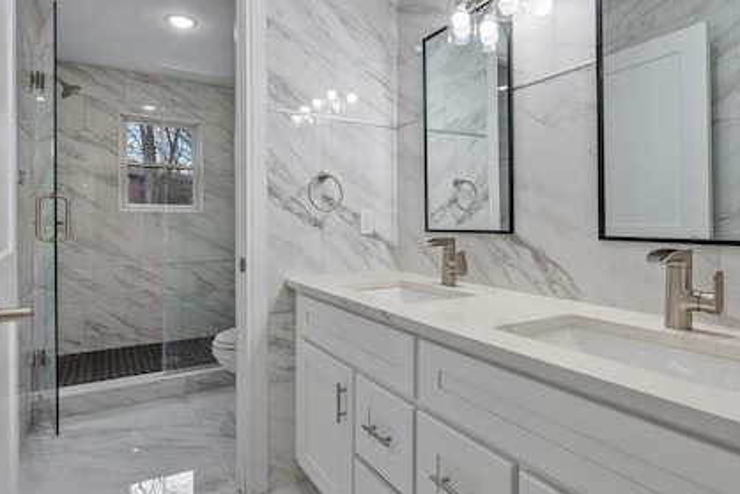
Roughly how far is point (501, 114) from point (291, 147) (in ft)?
2.76

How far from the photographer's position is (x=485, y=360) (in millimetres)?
969

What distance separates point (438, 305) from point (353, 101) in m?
1.12

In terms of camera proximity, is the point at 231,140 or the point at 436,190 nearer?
the point at 436,190

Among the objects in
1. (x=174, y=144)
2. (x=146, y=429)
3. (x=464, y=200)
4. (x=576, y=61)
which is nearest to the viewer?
(x=576, y=61)

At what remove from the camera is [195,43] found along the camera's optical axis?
2.99 meters

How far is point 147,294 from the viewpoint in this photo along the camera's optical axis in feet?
12.2

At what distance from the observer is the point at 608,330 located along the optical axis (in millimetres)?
1198

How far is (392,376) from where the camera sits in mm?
1257

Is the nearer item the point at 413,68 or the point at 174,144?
the point at 413,68

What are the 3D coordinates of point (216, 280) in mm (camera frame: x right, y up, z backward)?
(-1201, -253, -3491)

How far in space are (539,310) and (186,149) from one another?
10.2ft

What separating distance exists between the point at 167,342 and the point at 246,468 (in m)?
1.65

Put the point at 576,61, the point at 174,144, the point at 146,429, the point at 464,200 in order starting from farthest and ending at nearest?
1. the point at 174,144
2. the point at 146,429
3. the point at 464,200
4. the point at 576,61

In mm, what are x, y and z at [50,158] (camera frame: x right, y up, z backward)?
(-1553, 432, -2098)

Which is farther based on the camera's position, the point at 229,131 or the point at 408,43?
the point at 229,131

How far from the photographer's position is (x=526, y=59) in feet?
5.11

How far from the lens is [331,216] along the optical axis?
6.54 ft

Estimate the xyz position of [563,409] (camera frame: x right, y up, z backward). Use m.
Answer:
(0.33, -0.28, -0.81)

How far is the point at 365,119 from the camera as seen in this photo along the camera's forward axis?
2.08 meters

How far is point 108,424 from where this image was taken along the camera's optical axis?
2.46 m

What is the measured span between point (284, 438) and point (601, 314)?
1332mm

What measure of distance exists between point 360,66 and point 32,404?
7.84 feet
